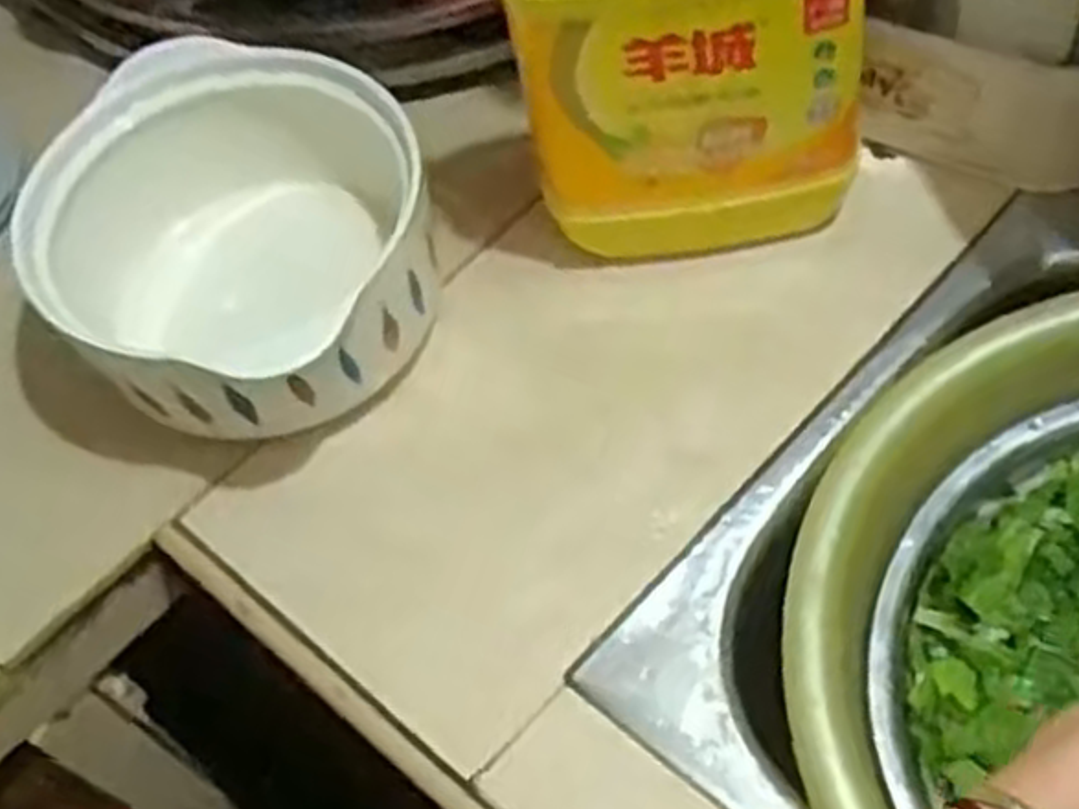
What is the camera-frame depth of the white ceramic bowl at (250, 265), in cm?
57.5
